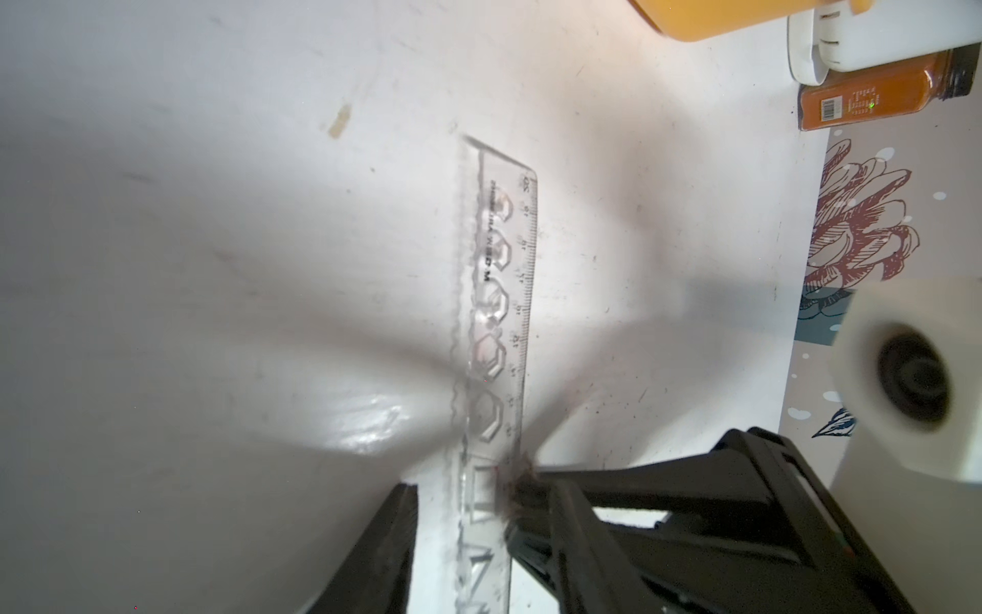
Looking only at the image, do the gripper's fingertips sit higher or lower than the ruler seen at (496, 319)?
lower

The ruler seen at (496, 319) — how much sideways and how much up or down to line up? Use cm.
right by 0.3 cm, up by 3.3 cm

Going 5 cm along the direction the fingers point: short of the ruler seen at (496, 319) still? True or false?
false

